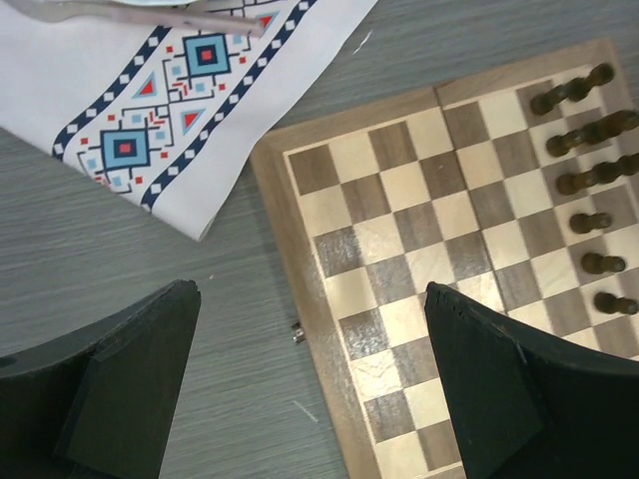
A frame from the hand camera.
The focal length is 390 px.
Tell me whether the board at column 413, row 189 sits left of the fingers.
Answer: no
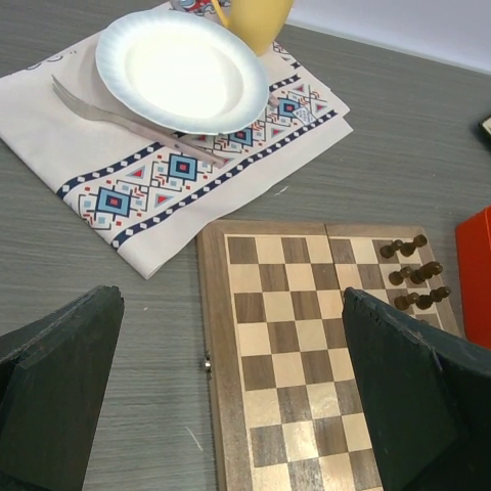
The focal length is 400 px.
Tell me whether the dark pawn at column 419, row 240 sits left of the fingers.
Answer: no
